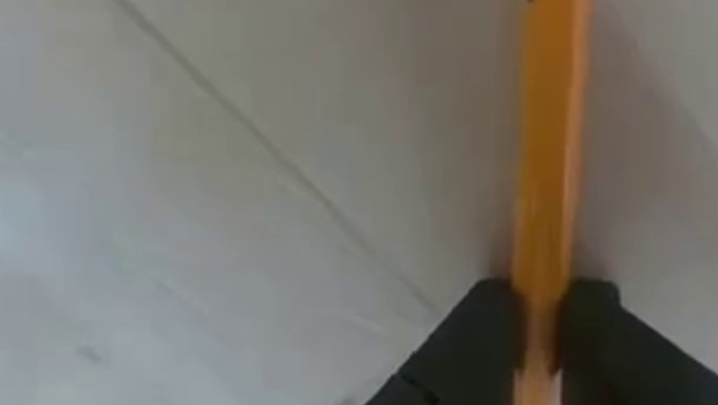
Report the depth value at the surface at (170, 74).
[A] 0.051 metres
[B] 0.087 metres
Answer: [B] 0.087 metres
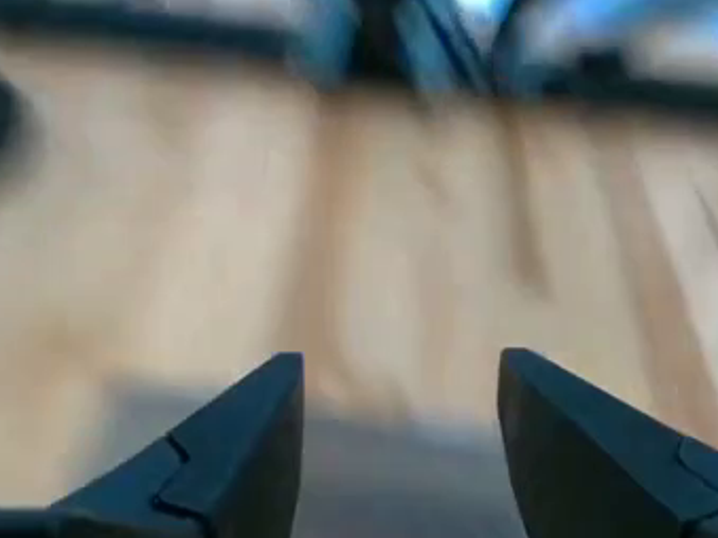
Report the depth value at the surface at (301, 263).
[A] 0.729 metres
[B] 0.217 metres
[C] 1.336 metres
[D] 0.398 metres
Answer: [D] 0.398 metres
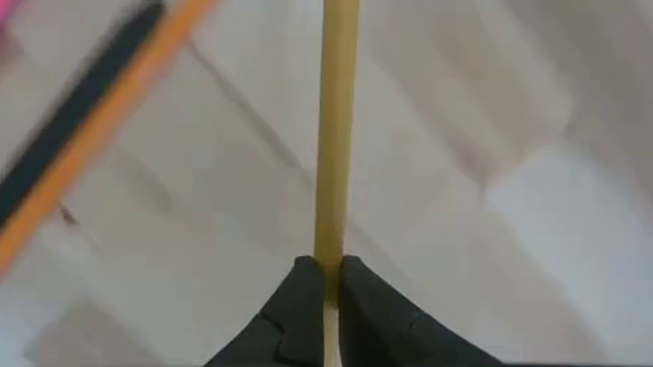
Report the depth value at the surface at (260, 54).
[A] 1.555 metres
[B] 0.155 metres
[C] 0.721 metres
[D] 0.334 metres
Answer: [B] 0.155 metres
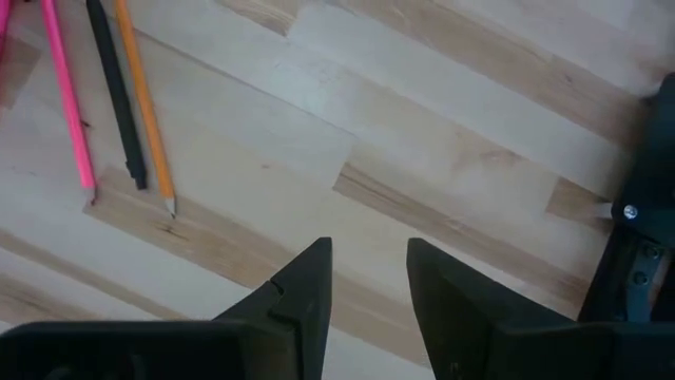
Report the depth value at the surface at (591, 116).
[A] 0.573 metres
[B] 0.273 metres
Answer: [B] 0.273 metres
